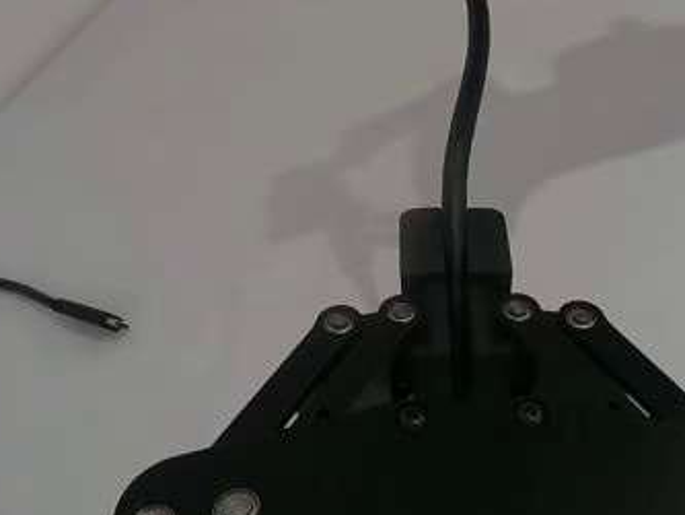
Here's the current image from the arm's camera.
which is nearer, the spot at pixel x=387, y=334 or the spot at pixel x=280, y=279 the spot at pixel x=387, y=334
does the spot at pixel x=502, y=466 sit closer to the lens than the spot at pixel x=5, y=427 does yes
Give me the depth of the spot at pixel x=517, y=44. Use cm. 38.1 centimeters
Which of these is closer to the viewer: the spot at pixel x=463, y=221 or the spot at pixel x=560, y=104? the spot at pixel x=463, y=221
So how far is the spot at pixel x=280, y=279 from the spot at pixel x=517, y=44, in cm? 17.0 centimeters
